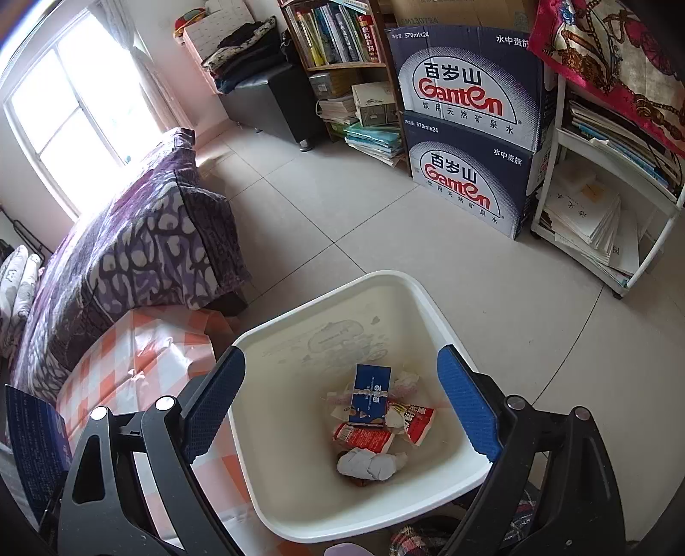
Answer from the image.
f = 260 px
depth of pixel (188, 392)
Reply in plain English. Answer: Pixel (188, 392) lies at roughly 0.074 metres from the camera.
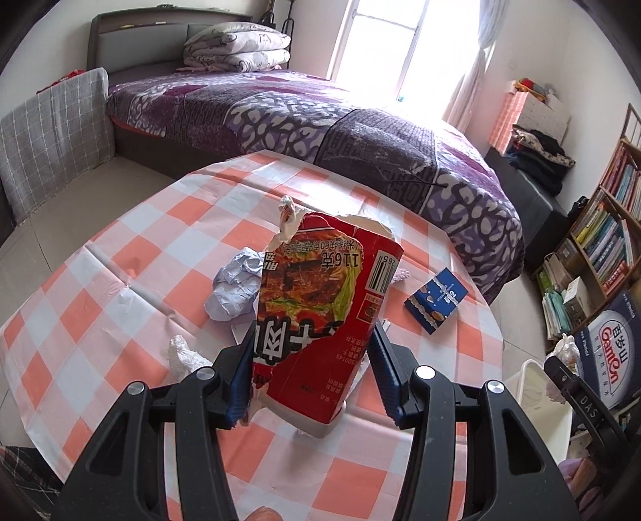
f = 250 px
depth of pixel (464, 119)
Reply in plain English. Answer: Pixel (464, 119) lies at roughly 1.645 metres from the camera.
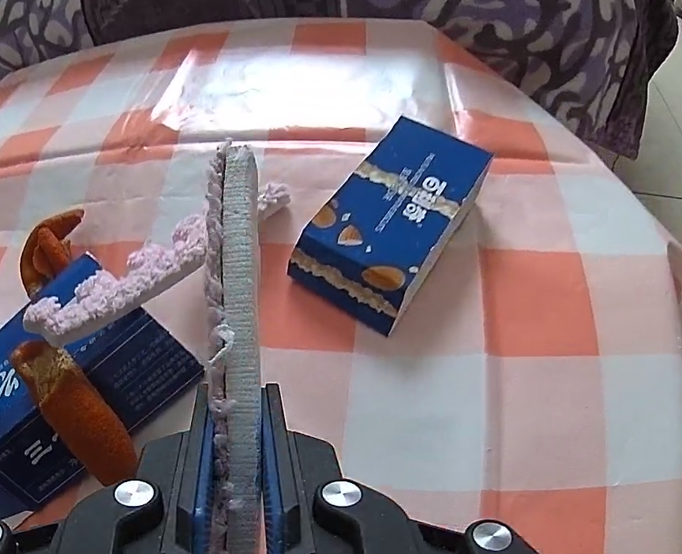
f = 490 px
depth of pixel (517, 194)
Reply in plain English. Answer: Pixel (517, 194) lies at roughly 0.247 metres from the camera.
